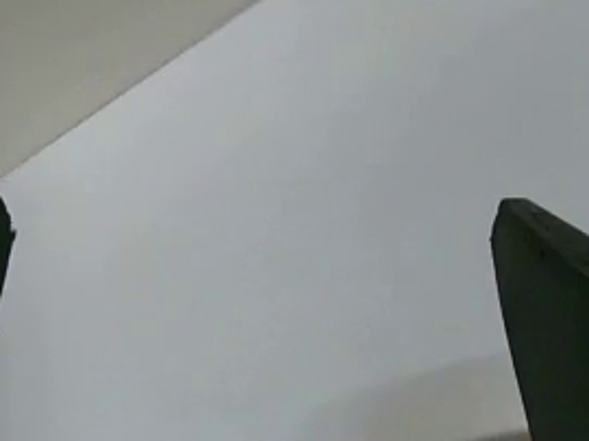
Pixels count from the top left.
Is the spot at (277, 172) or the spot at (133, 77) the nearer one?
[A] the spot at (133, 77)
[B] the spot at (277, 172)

B

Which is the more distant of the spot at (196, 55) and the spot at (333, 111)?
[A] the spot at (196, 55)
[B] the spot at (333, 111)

A

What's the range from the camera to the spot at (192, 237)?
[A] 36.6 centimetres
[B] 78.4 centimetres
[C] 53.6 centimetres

C

